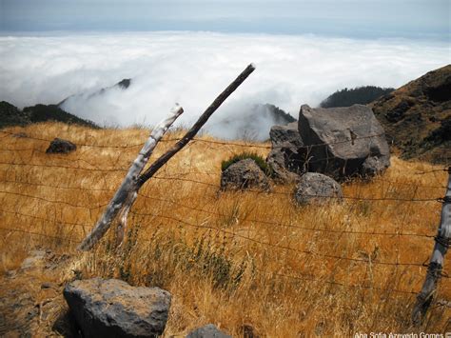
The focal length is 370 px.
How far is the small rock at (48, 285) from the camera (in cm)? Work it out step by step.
Opposite edges: (40, 285), (55, 285)
Actual size ≈ 14.4 cm
Size in the image = 55 − 40 = 15 px
Depth = focal length × actual size ÷ size in the image = 370 × 14.4 ÷ 15 = 355.2 cm
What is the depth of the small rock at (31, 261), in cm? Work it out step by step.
Opposite edges: (42, 250), (23, 269)
Actual size ≈ 29.5 cm
Size in the image = √((42 − 23)² + (269 − 250)²) = 27 px
Depth = focal length × actual size ÷ size in the image = 370 × 29.5 ÷ 27 = 404.3 cm
